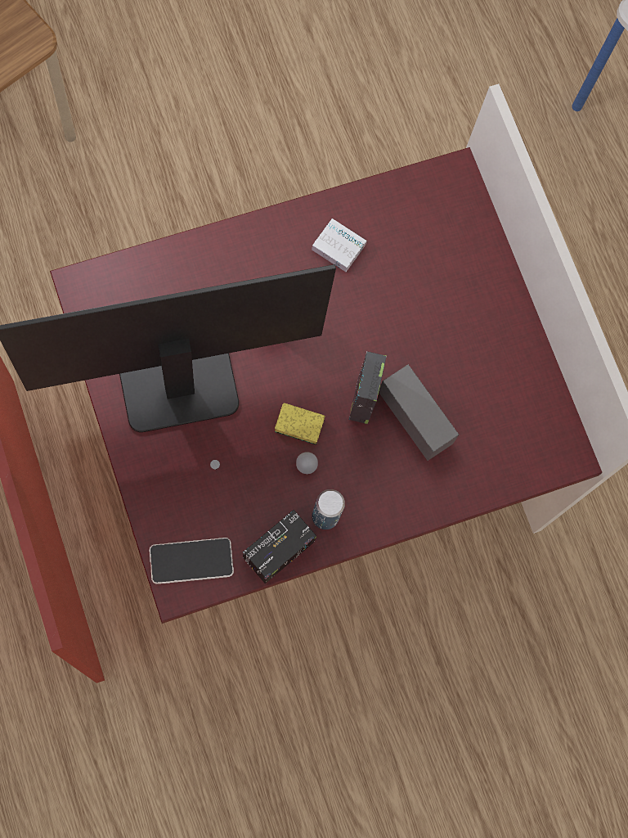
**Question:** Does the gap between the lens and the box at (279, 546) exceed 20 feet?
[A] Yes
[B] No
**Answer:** B

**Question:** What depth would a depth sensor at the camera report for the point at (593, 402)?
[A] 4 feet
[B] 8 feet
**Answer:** B

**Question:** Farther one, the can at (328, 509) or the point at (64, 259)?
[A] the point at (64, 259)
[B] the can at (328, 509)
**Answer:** A

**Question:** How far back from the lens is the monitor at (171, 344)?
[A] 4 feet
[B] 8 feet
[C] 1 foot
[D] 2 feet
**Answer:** B

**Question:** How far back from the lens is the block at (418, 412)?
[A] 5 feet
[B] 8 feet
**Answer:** B

